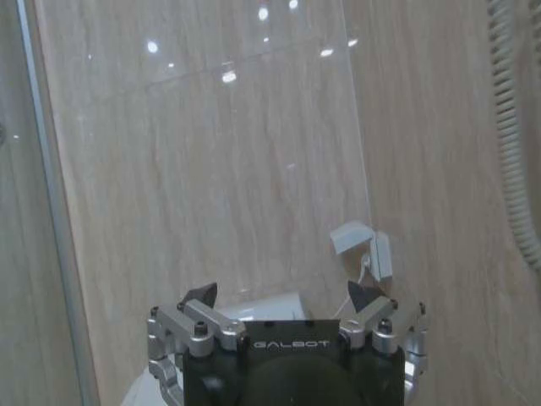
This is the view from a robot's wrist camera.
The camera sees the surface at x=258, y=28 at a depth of 915 mm.
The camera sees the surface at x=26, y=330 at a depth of 813 mm.
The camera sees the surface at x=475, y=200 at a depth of 367 mm.
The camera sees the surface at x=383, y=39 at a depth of 612 mm.
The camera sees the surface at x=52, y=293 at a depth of 901 mm.
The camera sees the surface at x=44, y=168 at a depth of 926 mm.
